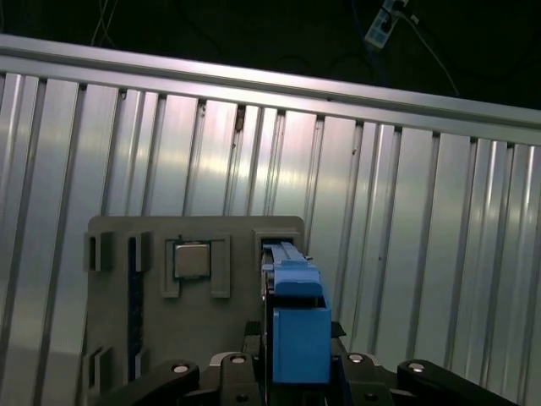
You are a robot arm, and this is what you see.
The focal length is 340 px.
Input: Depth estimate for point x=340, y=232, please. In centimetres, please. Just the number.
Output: 33.6
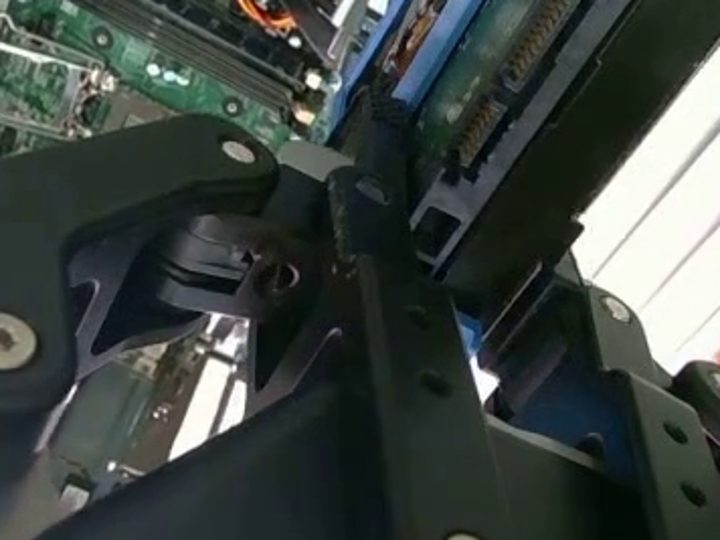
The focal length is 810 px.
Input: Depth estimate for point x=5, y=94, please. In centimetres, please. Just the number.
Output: 43.9
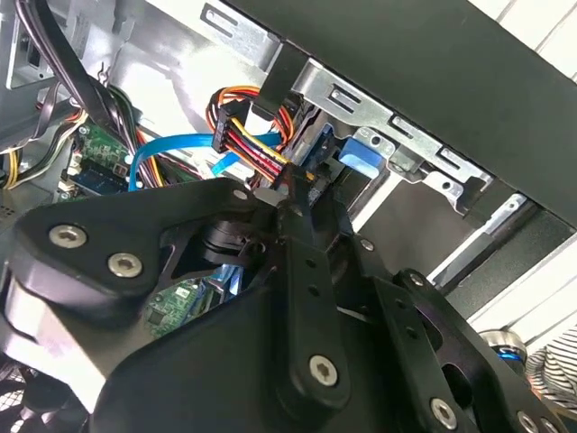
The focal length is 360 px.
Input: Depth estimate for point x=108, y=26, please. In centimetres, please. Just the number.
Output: 21.5
